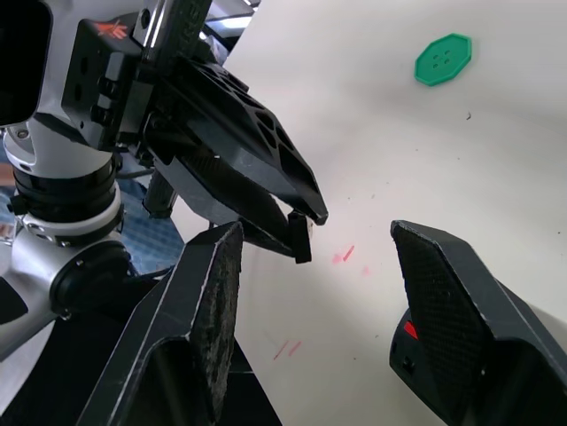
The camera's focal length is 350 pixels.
Comparing point (463, 319) and point (247, 240), the smaller distance from the camera belongs to point (463, 319).
Point (463, 319) and point (204, 371) sit about 4.8cm from each other.
The actual distance between point (498, 300) and point (89, 92) is close to 13.2cm.
In camera coordinates, point (470, 382) has a depth of 6.2cm.
